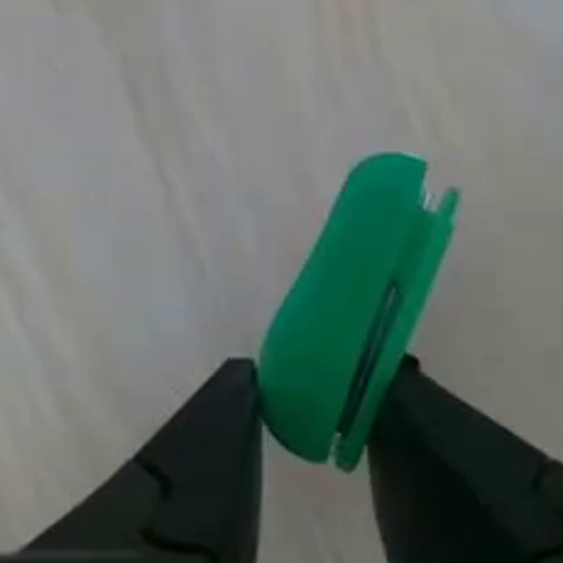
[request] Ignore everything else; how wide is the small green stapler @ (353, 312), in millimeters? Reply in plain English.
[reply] Width-wise, the small green stapler @ (353, 312) comes in at 15 millimeters.
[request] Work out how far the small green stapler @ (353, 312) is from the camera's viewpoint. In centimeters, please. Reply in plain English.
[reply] The camera is separated from the small green stapler @ (353, 312) by 9.3 centimeters.
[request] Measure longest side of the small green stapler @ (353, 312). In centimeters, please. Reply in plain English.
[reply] The object referred to as the small green stapler @ (353, 312) is roughly 3.8 centimeters long.
